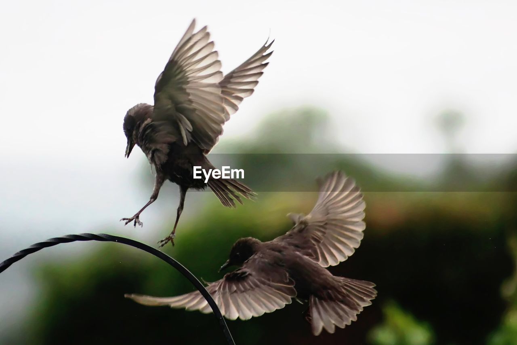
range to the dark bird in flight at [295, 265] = 80.6 cm
